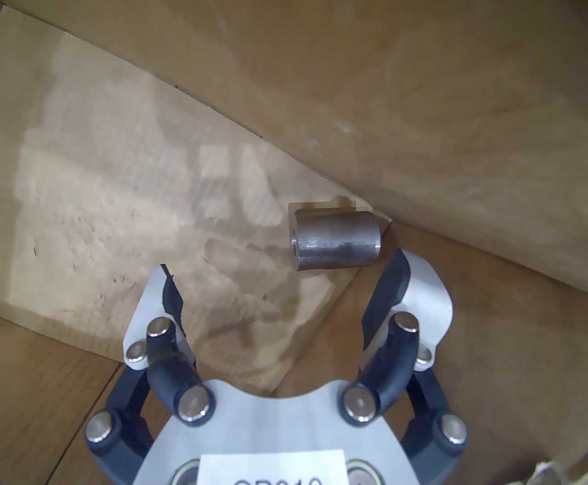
Operator: How much more depth does the spot at [80, 307] have than the spot at [324, 443]? Use centimeters. Number only.
Robot: 11.5
Operator: Is the spot at [65, 460] nearer to the camera than the spot at [136, 442], or the other way round?
Robot: spot at [136, 442]
Operator: What's the as-the-crow-flies distance from the spot at [136, 442] to the spot at [315, 334]? Use centimeters. Number only.
Robot: 14.8
Operator: The spot at [65, 460] is how far from the spot at [324, 443]? Use centimeters. Number only.
Robot: 18.2
Operator: Are the camera and the spot at [421, 406] separated by more than 20cm?
Robot: No.
Operator: What's the depth of the spot at [315, 334] in this frame? Use centimeters. Number only.
Robot: 19.0
Operator: i need the depth for the spot at [222, 228]
Use centimeters. Number only.
Robot: 16.3
